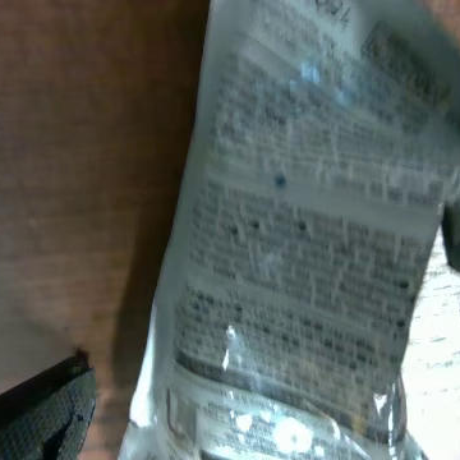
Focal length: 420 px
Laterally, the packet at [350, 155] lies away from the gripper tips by 0.4 inches to the right.
